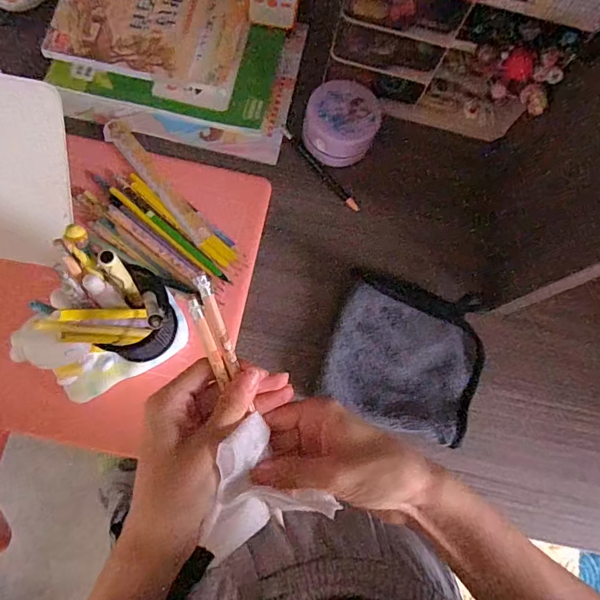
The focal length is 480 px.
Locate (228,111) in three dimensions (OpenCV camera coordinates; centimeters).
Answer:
(-8.6, -22.5, 55.5)

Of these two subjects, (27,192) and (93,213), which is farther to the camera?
(93,213)

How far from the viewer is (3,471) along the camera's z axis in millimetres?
1103

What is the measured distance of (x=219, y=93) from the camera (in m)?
0.548

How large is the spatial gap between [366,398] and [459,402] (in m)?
0.096

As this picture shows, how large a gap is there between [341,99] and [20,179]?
34.0 cm

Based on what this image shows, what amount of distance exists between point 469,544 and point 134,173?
1.525 feet

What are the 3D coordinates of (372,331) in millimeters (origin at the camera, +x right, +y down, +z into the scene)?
(75, 33, 508)

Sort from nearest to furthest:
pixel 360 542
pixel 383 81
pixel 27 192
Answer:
1. pixel 360 542
2. pixel 27 192
3. pixel 383 81

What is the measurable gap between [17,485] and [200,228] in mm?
989

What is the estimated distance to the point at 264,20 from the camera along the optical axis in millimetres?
571

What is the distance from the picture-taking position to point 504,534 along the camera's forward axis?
290mm

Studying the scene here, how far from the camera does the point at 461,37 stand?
1.529ft

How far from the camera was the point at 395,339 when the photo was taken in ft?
1.665

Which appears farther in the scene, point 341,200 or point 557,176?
point 341,200

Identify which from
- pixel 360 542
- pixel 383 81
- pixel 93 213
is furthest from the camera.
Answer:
pixel 383 81

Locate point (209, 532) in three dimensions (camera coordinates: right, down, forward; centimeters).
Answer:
(-5.2, 13.3, 27.7)

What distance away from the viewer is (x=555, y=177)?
1.576 feet

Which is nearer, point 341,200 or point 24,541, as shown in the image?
point 341,200

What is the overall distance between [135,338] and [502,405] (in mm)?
377

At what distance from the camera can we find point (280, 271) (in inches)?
21.00

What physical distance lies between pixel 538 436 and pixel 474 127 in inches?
14.33

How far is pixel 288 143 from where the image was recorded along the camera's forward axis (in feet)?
1.835
